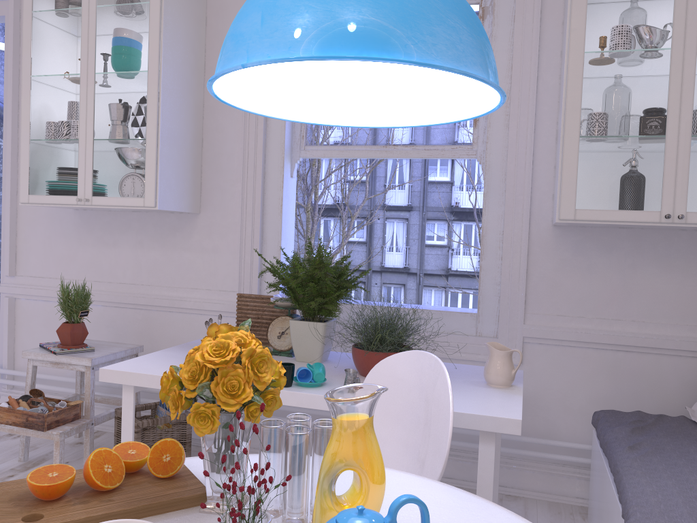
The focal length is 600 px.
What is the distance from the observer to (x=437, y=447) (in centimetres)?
151

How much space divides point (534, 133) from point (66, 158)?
227 centimetres

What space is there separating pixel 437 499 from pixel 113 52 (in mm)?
2609

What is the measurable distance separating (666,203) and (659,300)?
1.84 ft

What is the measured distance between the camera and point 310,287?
2.45m

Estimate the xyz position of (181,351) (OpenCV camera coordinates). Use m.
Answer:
(-0.73, 0.39, 2.62)

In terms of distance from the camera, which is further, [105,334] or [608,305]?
[105,334]

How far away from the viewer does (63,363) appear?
2.84 meters

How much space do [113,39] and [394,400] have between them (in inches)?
89.3

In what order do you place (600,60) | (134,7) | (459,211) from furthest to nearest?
(459,211) > (134,7) > (600,60)

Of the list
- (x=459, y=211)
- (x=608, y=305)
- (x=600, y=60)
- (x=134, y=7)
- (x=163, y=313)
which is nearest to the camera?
(x=600, y=60)

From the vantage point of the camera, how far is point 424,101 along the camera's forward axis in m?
1.39

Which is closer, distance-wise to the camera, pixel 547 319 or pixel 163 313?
pixel 547 319

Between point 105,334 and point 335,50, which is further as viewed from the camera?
point 105,334

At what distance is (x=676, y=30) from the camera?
2.22 meters

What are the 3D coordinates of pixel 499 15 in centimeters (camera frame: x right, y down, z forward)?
(70, -114, 281)

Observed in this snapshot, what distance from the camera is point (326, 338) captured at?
97.0 inches

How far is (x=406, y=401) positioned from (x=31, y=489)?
954 mm

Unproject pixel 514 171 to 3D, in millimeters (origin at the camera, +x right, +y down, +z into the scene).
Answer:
(765, -415, 2775)

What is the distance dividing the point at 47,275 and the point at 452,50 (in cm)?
326

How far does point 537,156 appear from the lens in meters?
2.75

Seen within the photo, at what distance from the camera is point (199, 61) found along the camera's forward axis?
3.16 metres

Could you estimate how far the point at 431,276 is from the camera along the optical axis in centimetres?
625
